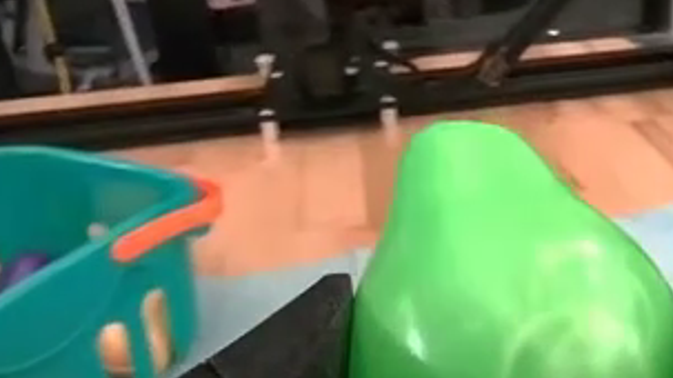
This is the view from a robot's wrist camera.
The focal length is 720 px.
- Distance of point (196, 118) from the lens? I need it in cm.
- 68.7 centimetres
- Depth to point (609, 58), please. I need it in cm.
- 69.7 centimetres
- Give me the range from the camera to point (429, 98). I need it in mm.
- 660 millimetres
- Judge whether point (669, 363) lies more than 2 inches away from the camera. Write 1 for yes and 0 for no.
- 1
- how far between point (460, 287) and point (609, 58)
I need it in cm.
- 67.8 centimetres
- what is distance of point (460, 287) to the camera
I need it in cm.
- 8.8 centimetres
